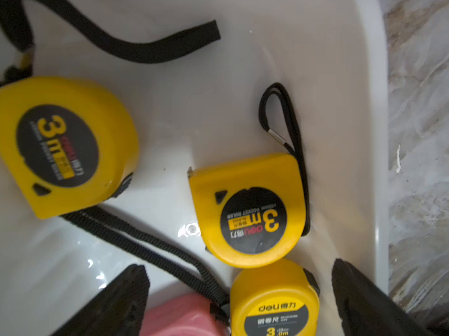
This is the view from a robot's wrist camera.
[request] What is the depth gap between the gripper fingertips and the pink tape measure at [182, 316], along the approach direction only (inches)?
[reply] Moving straight along its axis, the tool tip reaches the level of the pink tape measure at [182, 316] after 0.6 in.
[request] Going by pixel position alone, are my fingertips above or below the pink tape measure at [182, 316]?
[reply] The fingertips appear above the pink tape measure at [182, 316] in the image.
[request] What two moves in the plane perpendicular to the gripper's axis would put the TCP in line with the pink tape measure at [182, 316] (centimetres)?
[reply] Aligning the claw with the pink tape measure at [182, 316] in the gripper's frame takes 3.7 cm to the left and 6.0 cm down.
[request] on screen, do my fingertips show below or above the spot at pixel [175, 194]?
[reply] The fingertips appear below the spot at pixel [175, 194] in the shot.
